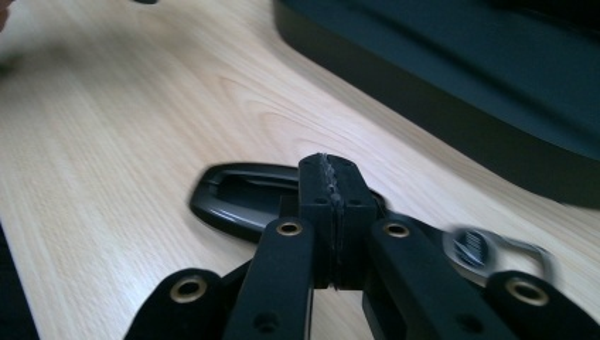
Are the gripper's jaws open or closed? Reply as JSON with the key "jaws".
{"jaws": "closed"}
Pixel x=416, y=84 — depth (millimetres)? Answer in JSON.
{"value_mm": 154}
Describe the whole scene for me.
A black gripper reaches over a pale wood-grain surface, with a glossy black object and a metal ring just beyond its tips. A large dark item with a rounded corner sits at the upper right. Parts of the picture are blurry, and something dark is partly visible at the upper left.
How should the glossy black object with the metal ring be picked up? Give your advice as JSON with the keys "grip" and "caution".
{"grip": "open the jaws and close them gently across the narrow width of the black body", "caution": "the surface looks smooth and may slip, and the metal ring may swing or catch"}
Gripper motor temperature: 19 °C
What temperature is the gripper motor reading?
The gripper motor is reading 19 °C.
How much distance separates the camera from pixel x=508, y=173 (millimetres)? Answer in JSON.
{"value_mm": 146}
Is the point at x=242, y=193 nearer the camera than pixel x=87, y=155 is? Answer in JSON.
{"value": true}
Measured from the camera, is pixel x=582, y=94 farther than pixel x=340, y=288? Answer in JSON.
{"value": true}
